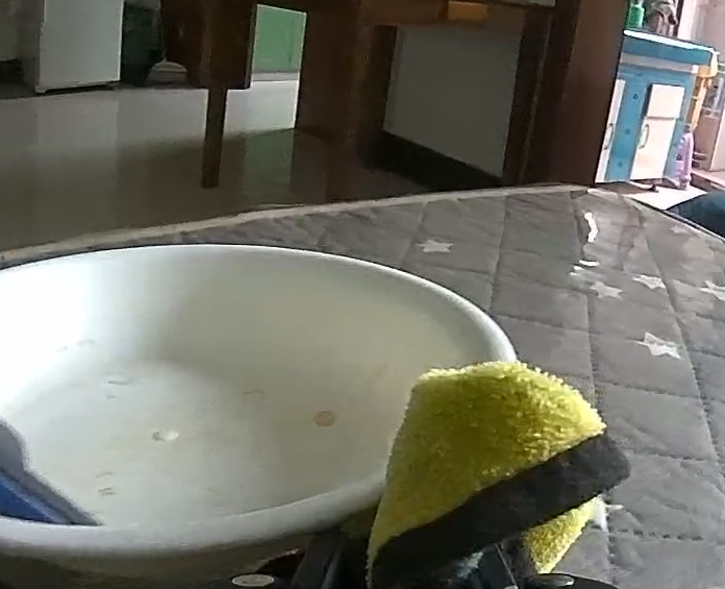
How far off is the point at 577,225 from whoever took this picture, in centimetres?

56.1

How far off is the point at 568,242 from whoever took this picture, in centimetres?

51.8

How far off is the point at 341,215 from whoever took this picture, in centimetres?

51.5

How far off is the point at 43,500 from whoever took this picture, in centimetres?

15.7

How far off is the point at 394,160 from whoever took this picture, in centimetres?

302.9

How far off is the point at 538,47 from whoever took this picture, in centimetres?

234.3

